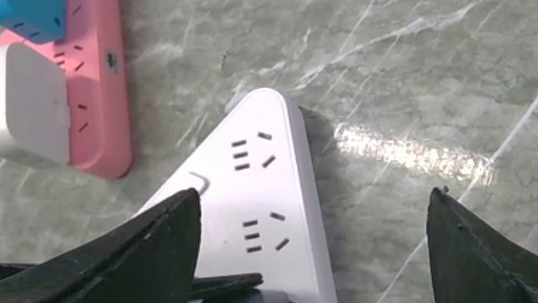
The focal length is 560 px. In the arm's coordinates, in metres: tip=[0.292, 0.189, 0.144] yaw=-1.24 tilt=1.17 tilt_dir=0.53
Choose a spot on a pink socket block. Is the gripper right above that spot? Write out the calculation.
Pink socket block: at (88, 54)
Going straight down, the gripper lands at: (443, 239)
Offset right in the image: about -0.212 m
Offset up in the image: about 0.118 m
Image right, in the arm's axes = (cos(yaw), sin(yaw)) = (cos(-1.24), sin(-1.24)) = (0.325, -0.946)
Image up, in the arm's axes = (-sin(yaw), cos(yaw)) = (0.946, 0.325)
Move = offset right * image right + offset up * image up = -0.212 * (0.325, -0.946) + 0.118 * (0.946, 0.325) = (0.043, 0.239) m
Goal = tip + move = (0.292, 0.189) + (0.043, 0.239) = (0.335, 0.428) m
Length of the move = sqrt(0.043^2 + 0.239^2) = 0.243 m
Lined up (within 0.02 m)? 0.243 >= 0.02, so no
